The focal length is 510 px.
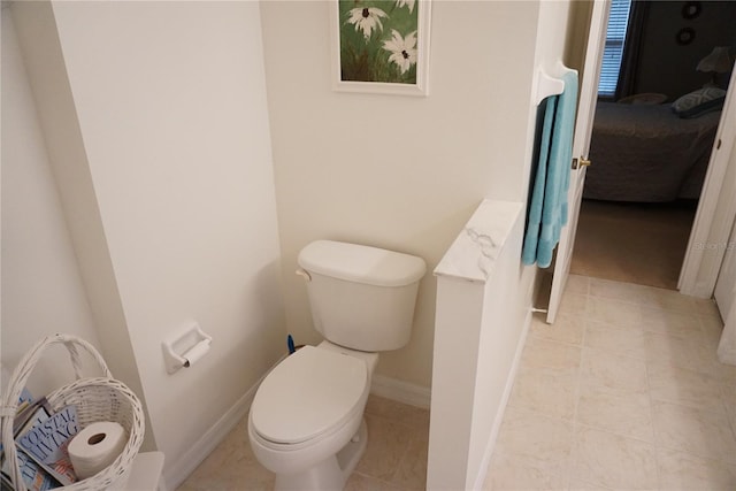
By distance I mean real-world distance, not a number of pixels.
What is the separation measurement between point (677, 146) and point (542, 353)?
2594 mm

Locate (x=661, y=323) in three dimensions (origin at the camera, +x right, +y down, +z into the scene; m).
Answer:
(1.52, 0.40, 2.64)

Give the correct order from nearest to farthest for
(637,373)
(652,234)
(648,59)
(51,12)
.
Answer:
(51,12)
(637,373)
(652,234)
(648,59)

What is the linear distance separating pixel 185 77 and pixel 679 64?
637cm

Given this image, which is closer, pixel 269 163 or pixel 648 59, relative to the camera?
pixel 269 163

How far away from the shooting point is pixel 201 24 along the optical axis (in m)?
1.54

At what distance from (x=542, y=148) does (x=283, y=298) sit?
120 cm

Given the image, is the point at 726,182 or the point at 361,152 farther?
the point at 726,182

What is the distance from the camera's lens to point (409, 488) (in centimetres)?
175

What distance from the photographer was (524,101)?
4.99ft

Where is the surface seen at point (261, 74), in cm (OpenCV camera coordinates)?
(-38, -62, 184)

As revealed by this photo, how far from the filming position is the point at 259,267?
2014mm

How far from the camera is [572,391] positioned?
2172mm

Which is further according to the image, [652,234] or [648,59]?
[648,59]

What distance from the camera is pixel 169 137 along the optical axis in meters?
1.48

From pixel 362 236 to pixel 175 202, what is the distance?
2.29 ft

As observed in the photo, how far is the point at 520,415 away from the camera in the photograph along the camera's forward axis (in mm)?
2043

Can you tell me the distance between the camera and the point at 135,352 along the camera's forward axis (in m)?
1.49

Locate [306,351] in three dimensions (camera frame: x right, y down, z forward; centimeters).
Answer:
(-22, 37, 180)

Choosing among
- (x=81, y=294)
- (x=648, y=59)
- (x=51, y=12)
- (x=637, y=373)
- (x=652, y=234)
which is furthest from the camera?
(x=648, y=59)

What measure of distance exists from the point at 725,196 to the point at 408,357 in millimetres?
1905

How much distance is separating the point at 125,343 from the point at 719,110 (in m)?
4.85

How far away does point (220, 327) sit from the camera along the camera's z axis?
6.03 feet
